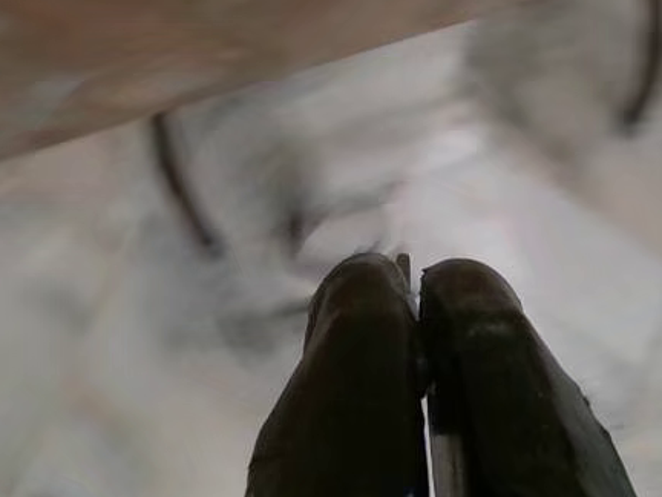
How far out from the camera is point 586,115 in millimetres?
747

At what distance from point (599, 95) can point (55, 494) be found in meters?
0.78

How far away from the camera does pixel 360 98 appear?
72.5cm

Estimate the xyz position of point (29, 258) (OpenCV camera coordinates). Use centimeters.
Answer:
(-35.2, 1.1, 74.4)

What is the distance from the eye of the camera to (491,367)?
0.212 feet

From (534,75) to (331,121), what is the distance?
0.26 m

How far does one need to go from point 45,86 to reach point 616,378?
1.963 ft

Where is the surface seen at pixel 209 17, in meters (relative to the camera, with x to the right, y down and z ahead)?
(-0.069, -0.130, 0.349)

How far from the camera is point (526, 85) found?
74.9 cm

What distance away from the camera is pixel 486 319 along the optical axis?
7.2 centimetres

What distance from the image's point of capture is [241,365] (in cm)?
66.4

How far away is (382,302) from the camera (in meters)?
0.07

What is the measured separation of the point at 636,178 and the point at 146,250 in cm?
58.5

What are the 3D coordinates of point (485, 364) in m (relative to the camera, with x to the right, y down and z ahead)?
(0.016, 0.012, 0.065)

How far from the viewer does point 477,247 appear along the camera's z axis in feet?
2.24

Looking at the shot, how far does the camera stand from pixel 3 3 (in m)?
0.30
